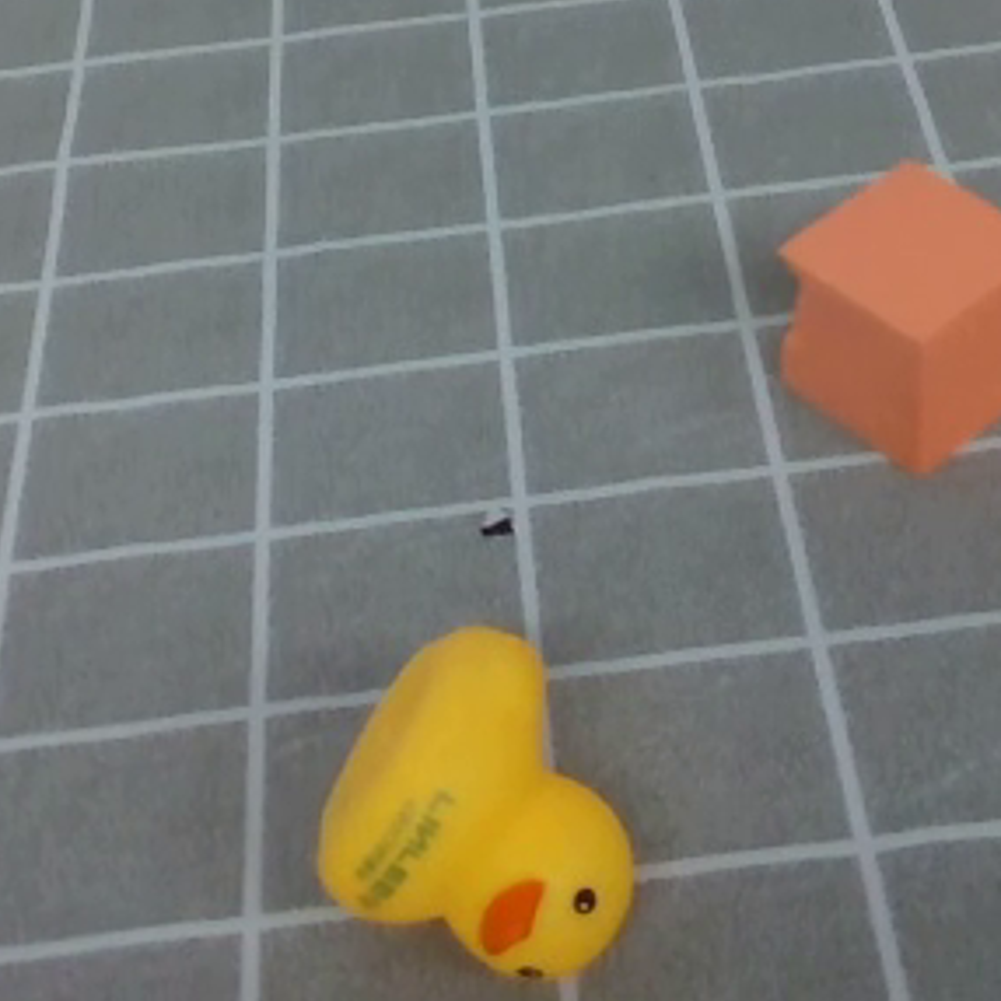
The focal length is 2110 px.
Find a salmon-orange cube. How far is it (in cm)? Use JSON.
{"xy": [925, 316], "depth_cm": 38.0}
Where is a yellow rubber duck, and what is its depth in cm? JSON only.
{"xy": [470, 845], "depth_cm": 30.6}
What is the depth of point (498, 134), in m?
0.49
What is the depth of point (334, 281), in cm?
45.6
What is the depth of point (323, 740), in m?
0.36
